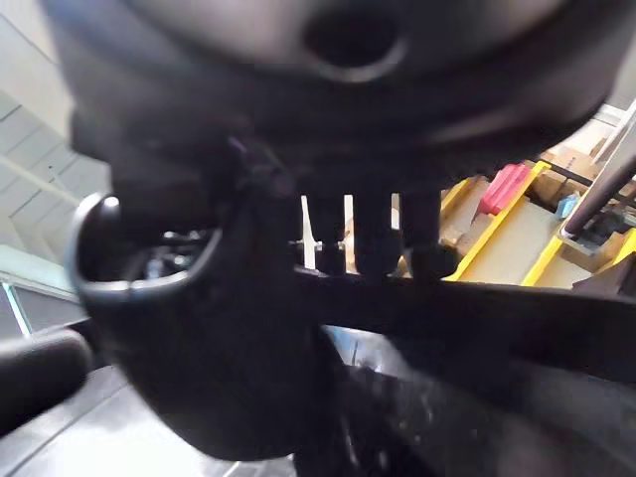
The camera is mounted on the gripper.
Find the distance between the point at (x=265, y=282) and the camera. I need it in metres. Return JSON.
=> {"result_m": 0.064}
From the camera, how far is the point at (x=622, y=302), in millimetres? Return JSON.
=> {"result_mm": 73}
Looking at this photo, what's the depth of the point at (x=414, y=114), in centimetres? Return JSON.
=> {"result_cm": 5.0}
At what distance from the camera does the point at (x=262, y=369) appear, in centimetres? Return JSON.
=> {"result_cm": 6.8}
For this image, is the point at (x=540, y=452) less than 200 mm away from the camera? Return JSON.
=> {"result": true}
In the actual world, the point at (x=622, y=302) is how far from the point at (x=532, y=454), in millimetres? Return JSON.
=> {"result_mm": 45}
